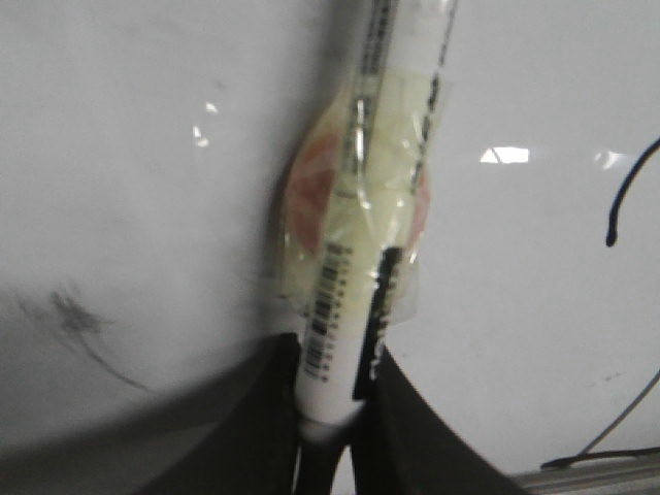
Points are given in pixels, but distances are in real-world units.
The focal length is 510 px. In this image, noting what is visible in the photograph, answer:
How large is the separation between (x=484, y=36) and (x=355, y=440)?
0.290 feet

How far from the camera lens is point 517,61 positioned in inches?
4.64

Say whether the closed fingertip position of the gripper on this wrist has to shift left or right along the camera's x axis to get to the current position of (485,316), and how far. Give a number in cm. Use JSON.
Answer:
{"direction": "right", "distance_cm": 4.2}

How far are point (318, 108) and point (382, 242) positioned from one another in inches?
1.52

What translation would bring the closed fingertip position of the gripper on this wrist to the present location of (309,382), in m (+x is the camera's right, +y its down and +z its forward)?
(-0.003, -0.007, -0.032)

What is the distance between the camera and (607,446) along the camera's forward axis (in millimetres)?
166

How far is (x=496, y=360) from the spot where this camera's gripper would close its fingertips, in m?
0.053

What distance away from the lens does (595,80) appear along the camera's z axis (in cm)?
12.6

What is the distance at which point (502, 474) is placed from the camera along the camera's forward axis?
6.6 cm

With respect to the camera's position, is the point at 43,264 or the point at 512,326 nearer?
the point at 43,264

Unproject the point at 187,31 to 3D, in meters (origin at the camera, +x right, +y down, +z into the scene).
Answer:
(-0.027, -0.037, 0.096)

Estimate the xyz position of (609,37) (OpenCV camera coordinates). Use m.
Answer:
(0.067, -0.045, 0.123)

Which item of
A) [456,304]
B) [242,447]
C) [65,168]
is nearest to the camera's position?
[242,447]

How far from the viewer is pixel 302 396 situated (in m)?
0.085

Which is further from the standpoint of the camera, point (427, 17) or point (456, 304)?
point (456, 304)

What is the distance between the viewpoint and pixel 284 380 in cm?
9.0

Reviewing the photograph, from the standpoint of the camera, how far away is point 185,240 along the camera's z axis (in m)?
0.106

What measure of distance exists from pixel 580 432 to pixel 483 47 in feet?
0.399

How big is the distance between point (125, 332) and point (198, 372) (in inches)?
0.69

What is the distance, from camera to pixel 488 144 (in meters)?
0.122

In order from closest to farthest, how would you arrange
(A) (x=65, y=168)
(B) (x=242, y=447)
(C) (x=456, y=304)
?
(B) (x=242, y=447) → (A) (x=65, y=168) → (C) (x=456, y=304)

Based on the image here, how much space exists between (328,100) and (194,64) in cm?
2.7

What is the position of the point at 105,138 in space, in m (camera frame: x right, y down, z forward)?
(-0.042, -0.017, 0.097)

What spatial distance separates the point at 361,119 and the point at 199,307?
0.188 ft

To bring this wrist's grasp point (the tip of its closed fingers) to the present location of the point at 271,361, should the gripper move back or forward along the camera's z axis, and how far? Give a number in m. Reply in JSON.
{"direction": "back", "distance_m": 0.019}

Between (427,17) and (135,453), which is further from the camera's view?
(135,453)

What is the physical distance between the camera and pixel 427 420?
0.263 feet
